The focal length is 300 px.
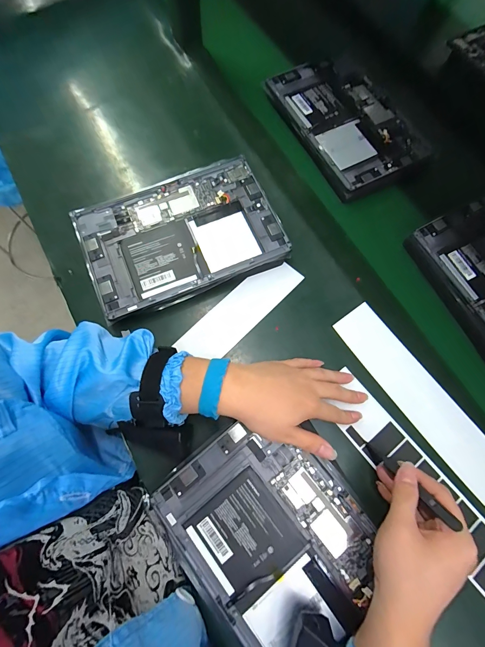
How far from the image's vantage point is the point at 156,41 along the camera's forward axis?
556 mm

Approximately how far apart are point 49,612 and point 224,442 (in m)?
0.189

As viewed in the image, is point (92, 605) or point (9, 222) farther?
point (9, 222)

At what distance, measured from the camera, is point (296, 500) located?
321mm

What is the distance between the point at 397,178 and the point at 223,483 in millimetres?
492

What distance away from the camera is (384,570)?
261 mm

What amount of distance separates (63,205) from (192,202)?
0.673ft

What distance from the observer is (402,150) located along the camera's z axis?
0.471 meters

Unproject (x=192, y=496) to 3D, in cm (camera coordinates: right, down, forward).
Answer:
(-5.3, 18.4, 32.5)

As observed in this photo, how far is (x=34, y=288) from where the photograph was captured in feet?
3.916

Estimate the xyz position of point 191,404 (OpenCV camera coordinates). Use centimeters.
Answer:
(-5.2, 8.3, 31.1)

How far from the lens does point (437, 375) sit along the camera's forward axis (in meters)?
0.387

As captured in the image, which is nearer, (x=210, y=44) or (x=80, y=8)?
(x=210, y=44)

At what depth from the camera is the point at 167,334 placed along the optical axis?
393mm

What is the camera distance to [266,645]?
287 mm

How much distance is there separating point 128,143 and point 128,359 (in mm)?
396

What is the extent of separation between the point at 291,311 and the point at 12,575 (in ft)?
1.127

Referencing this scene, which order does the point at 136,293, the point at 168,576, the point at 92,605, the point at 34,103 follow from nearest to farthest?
the point at 92,605 → the point at 168,576 → the point at 136,293 → the point at 34,103

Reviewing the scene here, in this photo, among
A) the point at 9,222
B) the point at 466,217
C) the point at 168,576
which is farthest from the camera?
the point at 9,222

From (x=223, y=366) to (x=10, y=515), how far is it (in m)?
0.186

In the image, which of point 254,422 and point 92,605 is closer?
point 92,605

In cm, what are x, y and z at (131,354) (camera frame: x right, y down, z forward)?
(-11.2, 3.1, 30.5)

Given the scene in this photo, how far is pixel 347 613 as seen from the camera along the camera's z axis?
11.87 inches
